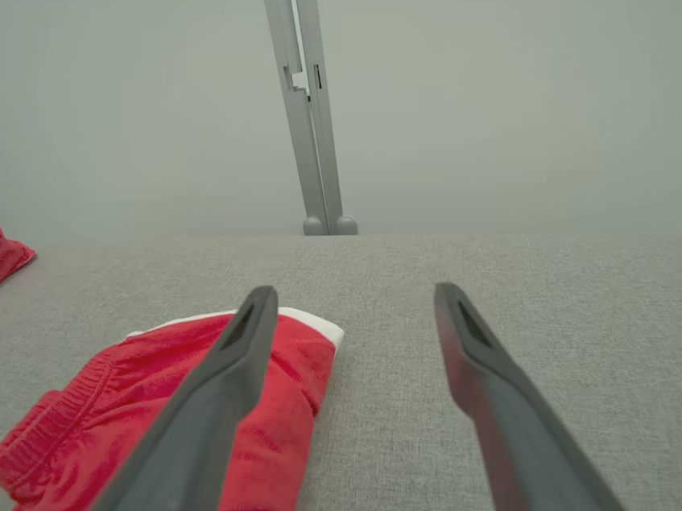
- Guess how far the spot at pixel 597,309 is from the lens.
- The depth is 289 millimetres.
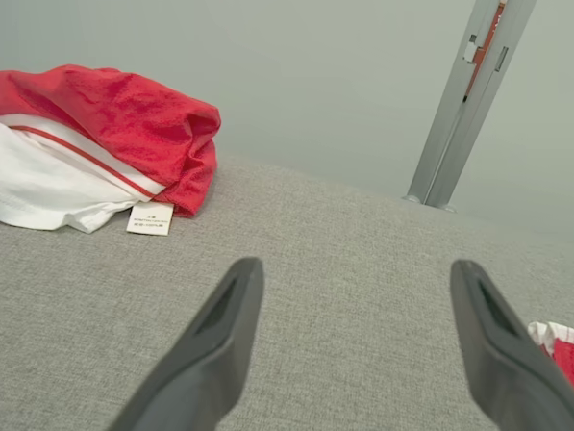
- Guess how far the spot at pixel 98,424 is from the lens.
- The depth is 203 millimetres.
